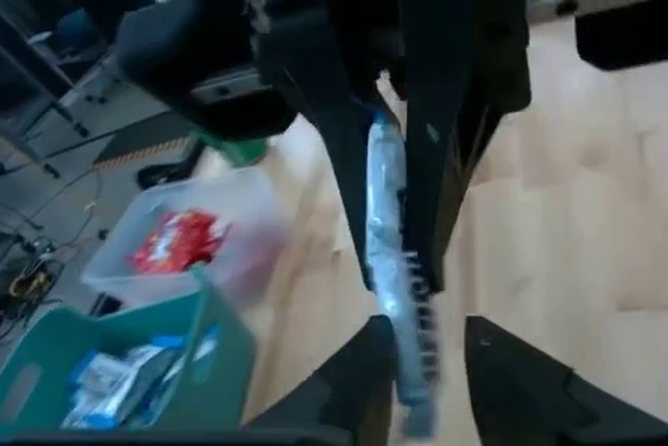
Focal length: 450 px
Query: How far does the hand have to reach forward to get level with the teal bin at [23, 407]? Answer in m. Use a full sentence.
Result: Depth-wise, along the approach, the teal bin at [23, 407] lies in front of the fingers by 0.208 m.
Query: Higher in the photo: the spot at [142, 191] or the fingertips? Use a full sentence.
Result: In the photo, the spot at [142, 191] appears higher than the fingertips.
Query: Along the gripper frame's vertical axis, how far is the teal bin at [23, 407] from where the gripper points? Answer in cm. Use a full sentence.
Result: The TCP, moving up or down in gripper coordinates to center on the teal bin at [23, 407], needs to go 18.9 cm down.
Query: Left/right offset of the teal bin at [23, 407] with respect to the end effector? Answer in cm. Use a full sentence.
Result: The lateral shift required before the jaws line up with the teal bin at [23, 407] is 31.3 cm left.
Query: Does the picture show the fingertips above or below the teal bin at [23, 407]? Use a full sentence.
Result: The fingertips appear above the teal bin at [23, 407] in the picture.
